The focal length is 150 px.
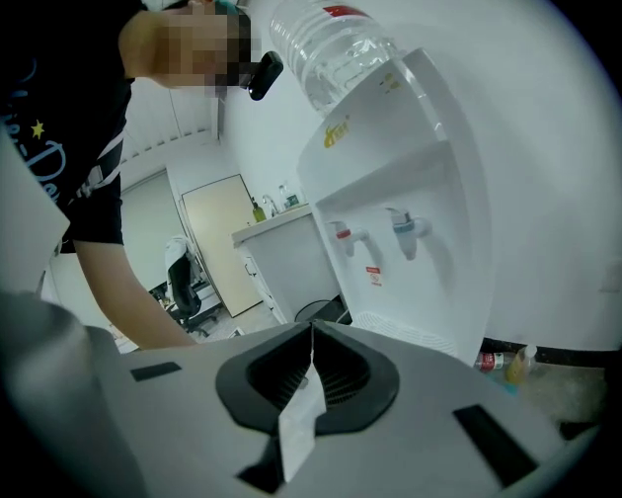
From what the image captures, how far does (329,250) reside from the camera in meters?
0.326

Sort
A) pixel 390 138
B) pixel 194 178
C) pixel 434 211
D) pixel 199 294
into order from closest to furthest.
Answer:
pixel 390 138 → pixel 434 211 → pixel 194 178 → pixel 199 294

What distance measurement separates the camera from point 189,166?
161.3cm

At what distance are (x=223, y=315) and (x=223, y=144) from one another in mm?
2533

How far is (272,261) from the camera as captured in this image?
71.7 cm

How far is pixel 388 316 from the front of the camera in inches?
11.39

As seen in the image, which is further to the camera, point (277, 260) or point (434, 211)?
point (277, 260)

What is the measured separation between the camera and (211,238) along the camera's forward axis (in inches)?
63.72

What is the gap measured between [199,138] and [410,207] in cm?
284.8

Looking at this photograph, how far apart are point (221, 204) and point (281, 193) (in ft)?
4.079

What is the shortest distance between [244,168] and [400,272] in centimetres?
187.0

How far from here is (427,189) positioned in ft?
0.452

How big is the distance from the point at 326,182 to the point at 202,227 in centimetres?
190.4

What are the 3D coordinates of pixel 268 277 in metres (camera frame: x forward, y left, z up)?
(0.704, 0.208, -0.137)

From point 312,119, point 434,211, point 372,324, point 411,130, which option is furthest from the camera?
point 312,119

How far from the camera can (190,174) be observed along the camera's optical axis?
1.620 meters

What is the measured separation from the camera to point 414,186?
0.484ft

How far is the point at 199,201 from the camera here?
1582 millimetres

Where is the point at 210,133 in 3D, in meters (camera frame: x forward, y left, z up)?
(1.704, 1.562, 1.771)

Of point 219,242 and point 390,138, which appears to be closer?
point 390,138

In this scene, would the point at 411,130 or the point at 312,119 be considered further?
the point at 312,119

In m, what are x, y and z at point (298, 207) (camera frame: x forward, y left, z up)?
(0.770, 0.066, 0.222)

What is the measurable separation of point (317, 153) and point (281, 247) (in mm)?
563
